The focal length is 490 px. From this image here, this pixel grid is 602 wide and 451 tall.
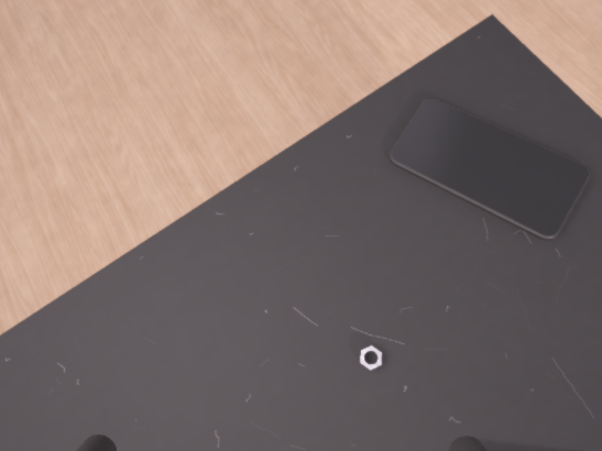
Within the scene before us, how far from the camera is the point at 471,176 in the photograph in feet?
1.371

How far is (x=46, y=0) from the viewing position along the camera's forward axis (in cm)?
186.1

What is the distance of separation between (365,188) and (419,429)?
0.199 meters

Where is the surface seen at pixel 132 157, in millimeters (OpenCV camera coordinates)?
(-554, -223, 1589)

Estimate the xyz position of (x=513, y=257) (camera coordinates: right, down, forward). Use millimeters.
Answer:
(170, 26, 402)

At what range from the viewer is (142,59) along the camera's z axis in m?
1.700

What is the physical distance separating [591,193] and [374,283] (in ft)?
0.621

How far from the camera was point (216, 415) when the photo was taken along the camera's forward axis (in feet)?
1.322

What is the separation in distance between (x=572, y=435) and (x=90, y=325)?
0.399 metres

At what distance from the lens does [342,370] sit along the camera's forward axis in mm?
398

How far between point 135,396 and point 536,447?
0.315 metres

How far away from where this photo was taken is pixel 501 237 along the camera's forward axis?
1.338 feet

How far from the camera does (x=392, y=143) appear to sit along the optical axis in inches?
17.59

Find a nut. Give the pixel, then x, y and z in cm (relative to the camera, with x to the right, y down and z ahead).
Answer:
(379, 358), at (6.1, 10.3, 38.8)

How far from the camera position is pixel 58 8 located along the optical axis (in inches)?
72.39
